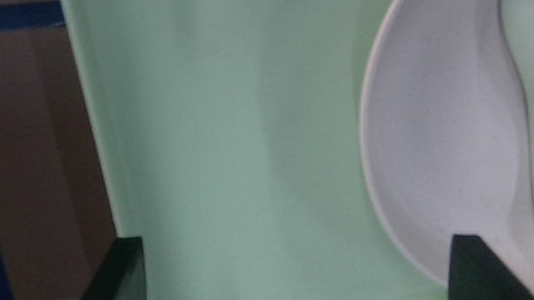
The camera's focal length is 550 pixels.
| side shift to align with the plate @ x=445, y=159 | 8 cm to the right |
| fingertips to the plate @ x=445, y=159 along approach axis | 11 cm |
